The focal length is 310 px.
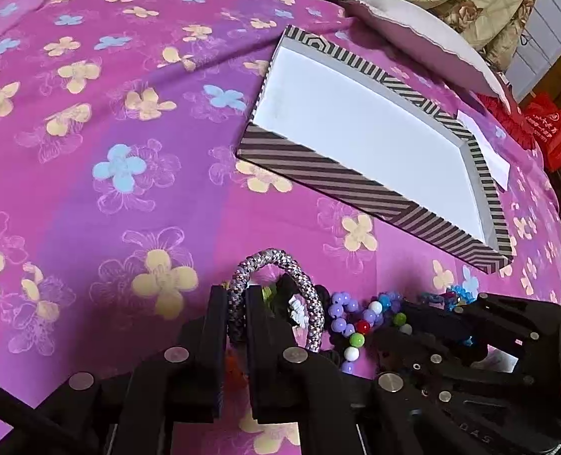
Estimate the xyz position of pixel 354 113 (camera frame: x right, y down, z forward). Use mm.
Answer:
(89, -132, 337)

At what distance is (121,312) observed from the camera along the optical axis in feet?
0.492

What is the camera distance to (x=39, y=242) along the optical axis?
0.144 metres

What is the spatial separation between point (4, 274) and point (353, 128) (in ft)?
1.113

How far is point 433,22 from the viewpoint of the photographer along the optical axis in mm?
468

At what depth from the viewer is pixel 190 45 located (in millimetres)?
264

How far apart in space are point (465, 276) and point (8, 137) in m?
0.443

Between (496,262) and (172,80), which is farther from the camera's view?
(496,262)

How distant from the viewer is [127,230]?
173 millimetres

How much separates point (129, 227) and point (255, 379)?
13.9 cm

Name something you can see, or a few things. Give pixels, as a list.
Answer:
- silver braided bangle (272,259)

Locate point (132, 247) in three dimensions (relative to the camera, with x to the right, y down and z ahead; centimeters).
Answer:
(-8.8, 1.3, 16.9)

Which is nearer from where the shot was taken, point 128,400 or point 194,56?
point 128,400

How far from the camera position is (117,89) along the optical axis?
0.684 ft

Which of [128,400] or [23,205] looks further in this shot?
[23,205]

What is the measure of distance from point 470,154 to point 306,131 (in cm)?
29.9

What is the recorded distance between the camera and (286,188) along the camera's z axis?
0.792 ft

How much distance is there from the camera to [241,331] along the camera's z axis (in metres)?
0.111
